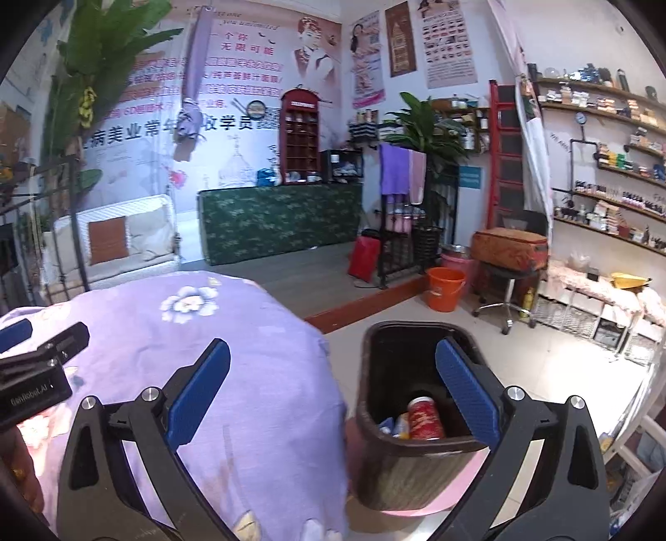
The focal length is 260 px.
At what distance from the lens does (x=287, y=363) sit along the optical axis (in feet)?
1.018

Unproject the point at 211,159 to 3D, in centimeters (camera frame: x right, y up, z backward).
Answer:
(-133.5, 120.2, -236.4)

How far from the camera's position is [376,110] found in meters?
2.628

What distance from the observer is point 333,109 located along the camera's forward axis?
3.001 metres

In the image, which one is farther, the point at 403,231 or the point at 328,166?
the point at 328,166

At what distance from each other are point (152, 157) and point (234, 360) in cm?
272.2

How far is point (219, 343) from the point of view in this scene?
0.330 ft

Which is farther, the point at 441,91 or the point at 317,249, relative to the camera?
the point at 317,249

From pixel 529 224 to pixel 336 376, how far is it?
162.1 centimetres

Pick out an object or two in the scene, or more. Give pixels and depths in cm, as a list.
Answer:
- dark rectangular plastic bin [375, 458]: 24.9 cm

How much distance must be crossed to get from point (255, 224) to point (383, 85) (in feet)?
7.259

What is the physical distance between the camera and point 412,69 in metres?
2.072

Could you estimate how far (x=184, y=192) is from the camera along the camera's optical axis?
2.294 meters

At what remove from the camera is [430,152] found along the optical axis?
5.984ft

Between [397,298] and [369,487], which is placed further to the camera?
[397,298]

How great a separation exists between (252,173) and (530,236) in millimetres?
2742

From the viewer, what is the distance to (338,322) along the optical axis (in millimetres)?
1550

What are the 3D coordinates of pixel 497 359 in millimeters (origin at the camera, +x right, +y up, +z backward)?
(886, -487, -1141)
